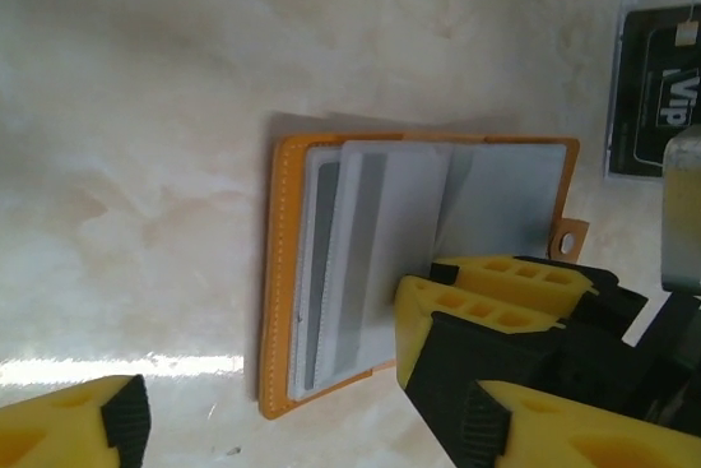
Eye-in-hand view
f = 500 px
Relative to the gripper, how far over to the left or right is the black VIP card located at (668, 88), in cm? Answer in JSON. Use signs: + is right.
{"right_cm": 19.1}

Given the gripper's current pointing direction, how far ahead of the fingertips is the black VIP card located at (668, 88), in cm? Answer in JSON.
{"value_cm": 19.7}

